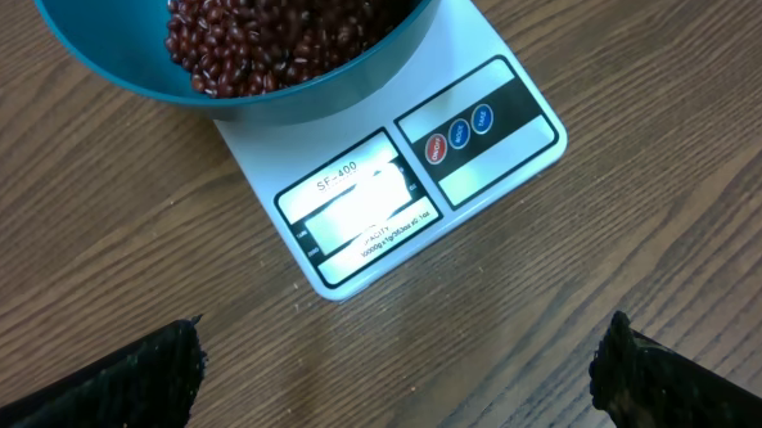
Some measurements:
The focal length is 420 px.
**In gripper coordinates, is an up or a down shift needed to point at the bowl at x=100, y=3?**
up

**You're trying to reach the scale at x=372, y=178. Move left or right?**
left

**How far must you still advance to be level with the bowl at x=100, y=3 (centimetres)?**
around 12.2 centimetres

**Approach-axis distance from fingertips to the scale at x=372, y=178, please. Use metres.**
around 0.124 metres

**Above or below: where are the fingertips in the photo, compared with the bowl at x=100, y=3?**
below

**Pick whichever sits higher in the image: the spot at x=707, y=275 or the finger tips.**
the spot at x=707, y=275

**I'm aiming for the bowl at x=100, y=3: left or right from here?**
left

